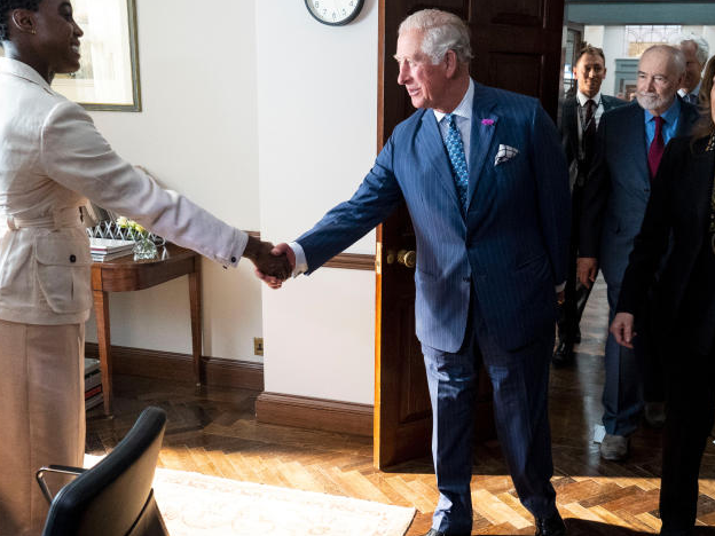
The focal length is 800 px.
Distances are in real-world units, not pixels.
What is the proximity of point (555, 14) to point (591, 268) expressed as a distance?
3.64 ft

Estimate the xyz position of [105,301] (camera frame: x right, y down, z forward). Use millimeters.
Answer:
(-1229, 168, 3999)

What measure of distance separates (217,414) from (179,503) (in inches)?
37.9

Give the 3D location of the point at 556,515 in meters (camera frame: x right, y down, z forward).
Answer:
(0.71, 0.88, 2.80)

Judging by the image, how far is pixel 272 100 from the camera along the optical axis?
12.2 feet

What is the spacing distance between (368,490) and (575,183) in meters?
1.98

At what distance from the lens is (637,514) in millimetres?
3026

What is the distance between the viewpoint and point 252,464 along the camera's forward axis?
3510mm

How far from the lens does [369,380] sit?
12.4 feet

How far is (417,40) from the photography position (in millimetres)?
2428

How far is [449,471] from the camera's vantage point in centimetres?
276

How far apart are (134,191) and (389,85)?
1.21 metres

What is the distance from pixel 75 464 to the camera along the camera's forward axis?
89.0 inches

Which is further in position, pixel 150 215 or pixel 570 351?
pixel 570 351

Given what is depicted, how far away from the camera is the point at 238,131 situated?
13.9ft

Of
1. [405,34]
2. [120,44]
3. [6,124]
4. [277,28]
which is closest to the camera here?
[6,124]

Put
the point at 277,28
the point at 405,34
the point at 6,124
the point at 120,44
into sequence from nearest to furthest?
the point at 6,124 < the point at 405,34 < the point at 277,28 < the point at 120,44

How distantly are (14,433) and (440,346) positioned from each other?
1.29 m

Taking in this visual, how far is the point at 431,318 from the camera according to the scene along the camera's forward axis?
2.64m

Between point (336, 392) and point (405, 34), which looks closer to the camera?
point (405, 34)

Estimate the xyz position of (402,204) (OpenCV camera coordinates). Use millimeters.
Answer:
(176, -245, 3111)

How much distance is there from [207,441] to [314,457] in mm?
539
